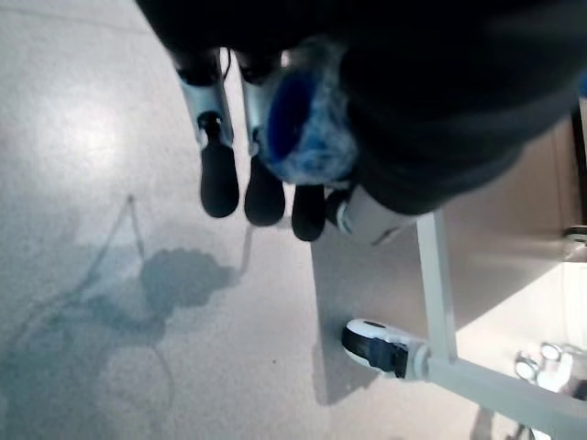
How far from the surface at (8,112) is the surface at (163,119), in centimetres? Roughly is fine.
17 centimetres.
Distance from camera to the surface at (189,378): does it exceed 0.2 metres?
Yep.
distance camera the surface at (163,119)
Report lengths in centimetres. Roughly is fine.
40 centimetres.
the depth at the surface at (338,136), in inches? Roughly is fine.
3 inches.
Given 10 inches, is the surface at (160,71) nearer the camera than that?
Nope.
